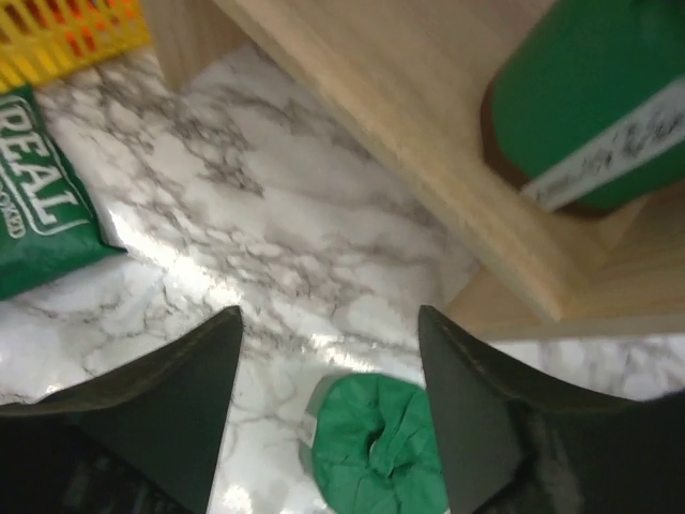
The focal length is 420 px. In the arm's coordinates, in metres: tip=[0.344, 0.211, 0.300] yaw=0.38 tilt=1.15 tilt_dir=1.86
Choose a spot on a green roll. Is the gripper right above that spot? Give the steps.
Green roll: pixel (367, 434)
Where the gripper would land: (281, 353)
Offset right in the picture ≈ 0.056 m
Offset up in the picture ≈ -0.062 m
Picture right, in the arm's axes = (cos(yaw), sin(yaw)) = (cos(0.38), sin(0.38)) = (0.929, 0.371)
Picture up, in the arm's axes = (-sin(yaw), cos(yaw)) = (-0.371, 0.929)
Move = offset right · picture right + offset up · picture up = 0.056 · (0.929, 0.371) + (-0.062) · (-0.371, 0.929) = (0.075, -0.037) m
New position = tip + move = (0.344, 0.211) + (0.075, -0.037) = (0.419, 0.174) m
Distance to move = √(0.075² + (-0.037)²) = 0.084 m
Lined up (within 0.02 m)? 0.084 ≥ 0.02, so no
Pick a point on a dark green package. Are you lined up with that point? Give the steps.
Dark green package: pixel (50, 236)
Where the gripper would land: (281, 353)
Offset right in the picture ≈ -0.200 m
Offset up in the picture ≈ 0.094 m
Picture right, in the arm's axes = (cos(yaw), sin(yaw)) = (cos(0.38), sin(0.38)) = (0.929, 0.371)
Picture up, in the arm's axes = (-sin(yaw), cos(yaw)) = (-0.371, 0.929)
Move = offset right · picture right + offset up · picture up = -0.200 · (0.929, 0.371) + 0.094 · (-0.371, 0.929) = (-0.221, 0.013) m
New position = tip + move = (0.344, 0.211) + (-0.221, 0.013) = (0.123, 0.224) m
Distance to move = √((-0.221)² + 0.013²) = 0.221 m
Lined up (within 0.02 m)? 0.221 ≥ 0.02, so no
